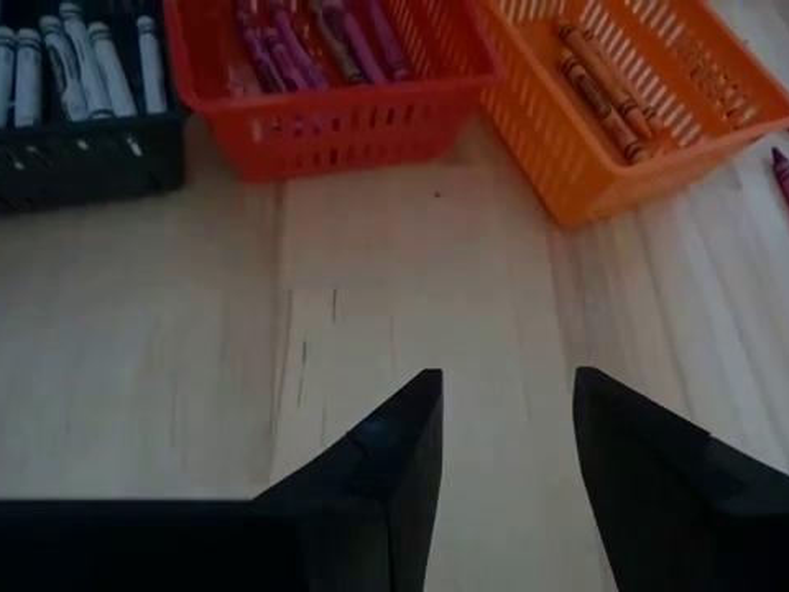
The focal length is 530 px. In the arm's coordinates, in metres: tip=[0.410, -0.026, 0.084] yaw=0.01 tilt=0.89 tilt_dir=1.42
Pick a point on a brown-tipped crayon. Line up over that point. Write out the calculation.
Brown-tipped crayon: at (602, 73)
Going straight down, the gripper lands at: (440, 474)
Offset right in the image ~ 0.083 m
Offset up in the image ~ 0.213 m
Image right, in the arm's axes = (cos(yaw), sin(yaw)) = (cos(0.01), sin(0.01)) = (1.000, 0.010)
Image up, in the arm's axes = (-sin(yaw), cos(yaw)) = (-0.010, 1.000)
Move = offset right * image right + offset up * image up = 0.083 * (1.000, 0.010) + 0.213 * (-0.010, 1.000) = (0.081, 0.214) m
Target = tip + move = (0.410, -0.026) + (0.081, 0.214) = (0.491, 0.188) m
Distance to move = sqrt(0.081**2 + 0.214**2) = 0.229 m
Lined up before moving (within 0.02 m)? 0.229 >= 0.02, so no
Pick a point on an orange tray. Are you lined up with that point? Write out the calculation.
Orange tray: at (722, 104)
Going straight down, the gripper lands at: (440, 474)
Offset right in the image ~ 0.128 m
Offset up in the image ~ 0.170 m
Image right, in the arm's axes = (cos(yaw), sin(yaw)) = (cos(0.01), sin(0.01)) = (1.000, 0.010)
Image up, in the arm's axes = (-sin(yaw), cos(yaw)) = (-0.010, 1.000)
Move = offset right * image right + offset up * image up = 0.128 * (1.000, 0.010) + 0.170 * (-0.010, 1.000) = (0.126, 0.171) m
Target = tip + move = (0.410, -0.026) + (0.126, 0.171) = (0.536, 0.145) m
Distance to move = sqrt(0.126**2 + 0.171**2) = 0.212 m
Lined up (within 0.02 m)? 0.212 >= 0.02, so no
